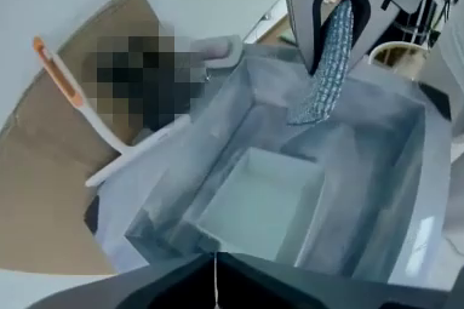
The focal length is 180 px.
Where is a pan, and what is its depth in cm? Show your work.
Position in the image: (264, 209)
Opposite edges: (220, 189), (310, 223)
Apparent size = √((310 − 220)² + (223 − 189)²) = 96 px
Physical size ≈ 16.5 cm
Depth = focal length × physical size ÷ apparent size = 180 × 16.5 ÷ 96 = 30.9 cm
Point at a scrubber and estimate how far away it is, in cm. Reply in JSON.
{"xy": [328, 67], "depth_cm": 12.7}
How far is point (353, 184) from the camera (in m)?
0.28
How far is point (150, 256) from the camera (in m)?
0.26
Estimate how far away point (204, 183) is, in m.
0.41
